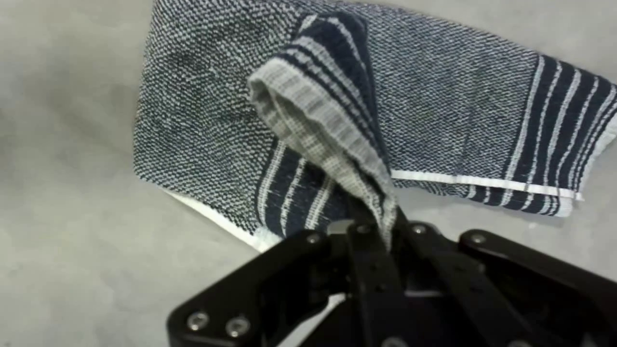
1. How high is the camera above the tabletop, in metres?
It's 0.313 metres up.
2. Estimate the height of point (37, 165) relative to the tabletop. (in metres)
Its height is 0.000 metres.
